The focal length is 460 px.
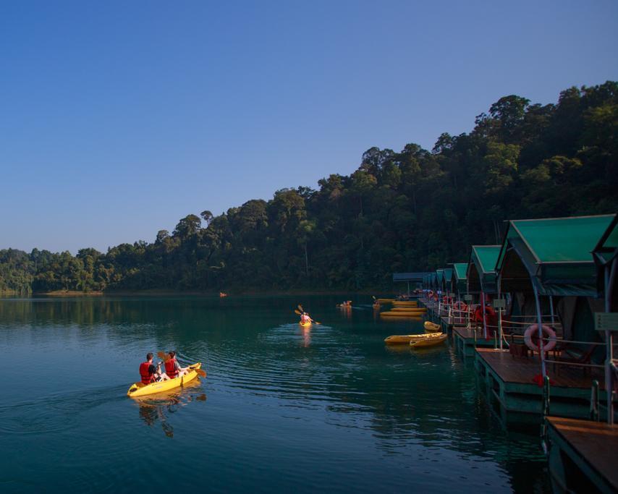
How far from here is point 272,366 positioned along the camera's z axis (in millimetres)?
25797

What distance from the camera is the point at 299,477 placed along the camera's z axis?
1121 cm

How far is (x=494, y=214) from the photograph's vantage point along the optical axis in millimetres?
78875

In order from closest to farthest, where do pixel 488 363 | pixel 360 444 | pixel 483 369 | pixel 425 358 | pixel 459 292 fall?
pixel 360 444 < pixel 488 363 < pixel 483 369 < pixel 425 358 < pixel 459 292

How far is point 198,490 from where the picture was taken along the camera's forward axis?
10.7m

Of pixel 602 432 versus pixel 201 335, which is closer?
pixel 602 432

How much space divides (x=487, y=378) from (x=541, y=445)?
580 centimetres

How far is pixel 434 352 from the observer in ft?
94.8

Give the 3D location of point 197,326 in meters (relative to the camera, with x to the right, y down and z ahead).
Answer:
(-11.73, 8.35, 48.00)

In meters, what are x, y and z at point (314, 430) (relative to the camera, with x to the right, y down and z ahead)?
(0.17, 5.84, 14.52)

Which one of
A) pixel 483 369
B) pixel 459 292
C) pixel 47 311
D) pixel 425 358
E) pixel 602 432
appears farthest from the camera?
pixel 47 311

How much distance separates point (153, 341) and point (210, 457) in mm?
27227

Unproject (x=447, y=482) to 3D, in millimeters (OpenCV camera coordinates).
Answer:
(3238, 5495, 10688)

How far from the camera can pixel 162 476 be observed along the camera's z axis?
1156 centimetres

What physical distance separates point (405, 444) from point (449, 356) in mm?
15159

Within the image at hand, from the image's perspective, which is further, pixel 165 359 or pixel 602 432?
pixel 165 359

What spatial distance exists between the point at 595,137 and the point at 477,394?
205 ft

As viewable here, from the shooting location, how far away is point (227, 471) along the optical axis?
459 inches

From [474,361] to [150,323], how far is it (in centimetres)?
3906

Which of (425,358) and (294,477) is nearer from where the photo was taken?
(294,477)

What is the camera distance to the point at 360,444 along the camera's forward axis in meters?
13.2

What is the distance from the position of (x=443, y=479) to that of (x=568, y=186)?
215 ft

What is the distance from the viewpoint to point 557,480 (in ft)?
32.9
